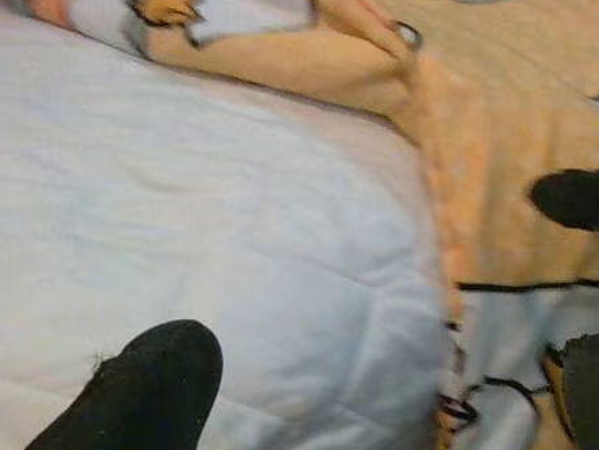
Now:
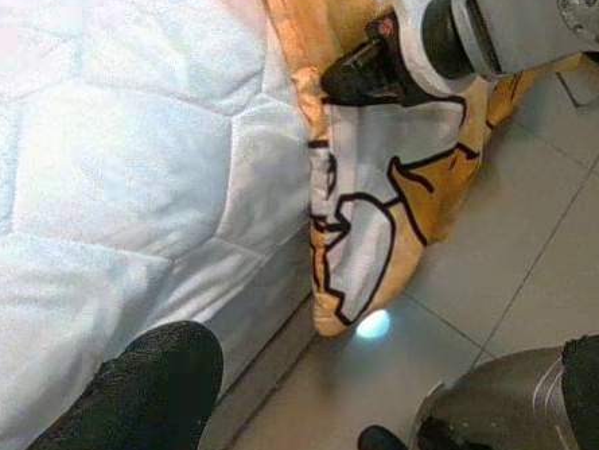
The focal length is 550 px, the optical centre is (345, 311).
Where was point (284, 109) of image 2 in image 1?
[429, 287]
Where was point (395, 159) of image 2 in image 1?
[548, 345]
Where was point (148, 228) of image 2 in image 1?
[272, 387]
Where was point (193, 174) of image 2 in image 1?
[326, 340]
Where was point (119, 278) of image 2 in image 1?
[231, 433]
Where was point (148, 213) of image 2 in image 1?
[275, 373]
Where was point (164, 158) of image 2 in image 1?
[303, 322]
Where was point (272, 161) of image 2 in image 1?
[410, 336]
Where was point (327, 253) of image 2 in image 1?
[454, 437]
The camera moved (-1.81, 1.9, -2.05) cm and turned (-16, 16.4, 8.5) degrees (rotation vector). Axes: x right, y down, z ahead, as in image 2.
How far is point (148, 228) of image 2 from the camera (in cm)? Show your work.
Match in image 1: (272, 387)
Lens distortion: small
With the camera's turn undone = (272, 387) rotated by (16, -16.4, -8.5) degrees = (102, 255)
Shift in x = 102 - 148 = -46 px
Pixels from centre = 102 - 345 = -243 px
Depth = (focal length * move right - pixels from centre * move ahead) / shift = (550 * (-1.81) - (-243) * (-2.05)) / (-46) = (-995.5 - 498.15) / (-46) = -1493.65 / (-46) = 32.5 cm
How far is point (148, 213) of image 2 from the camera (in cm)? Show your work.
Match in image 1: (275, 373)
Lens distortion: small
With the camera's turn undone = (275, 373) rotated by (16, -16.4, -8.5) degrees = (102, 240)
Shift in x = 102 - 148 = -46 px
Pixels from centre = 102 - 345 = -243 px
Depth = (focal length * move right - pixels from centre * move ahead) / shift = (550 * (-1.81) - (-243) * (-2.05)) / (-46) = (-995.5 - 498.15) / (-46) = -1493.65 / (-46) = 32.5 cm
